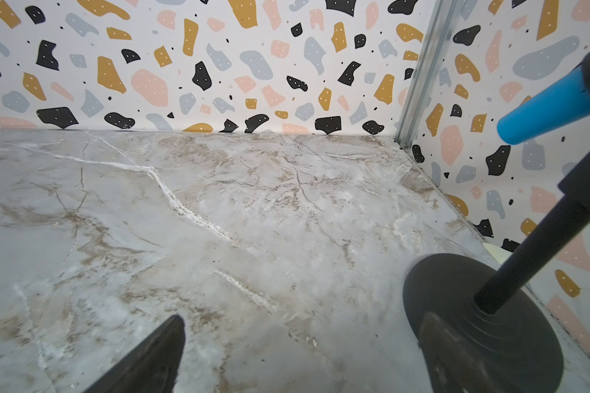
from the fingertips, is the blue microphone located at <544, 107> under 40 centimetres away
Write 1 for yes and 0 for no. 1
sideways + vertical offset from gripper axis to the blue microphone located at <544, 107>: Right 14.4 centimetres and up 6.5 centimetres
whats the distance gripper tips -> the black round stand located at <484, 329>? Around 17.2 centimetres
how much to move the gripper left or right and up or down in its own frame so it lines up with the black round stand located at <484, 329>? Right 13.8 centimetres and down 8.4 centimetres
